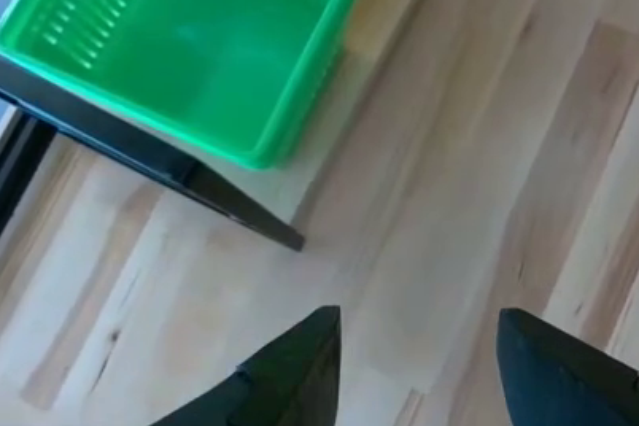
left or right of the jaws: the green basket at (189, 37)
left

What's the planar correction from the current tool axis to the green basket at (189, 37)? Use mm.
left: 131 mm, up: 67 mm

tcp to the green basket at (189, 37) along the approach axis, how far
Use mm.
246 mm

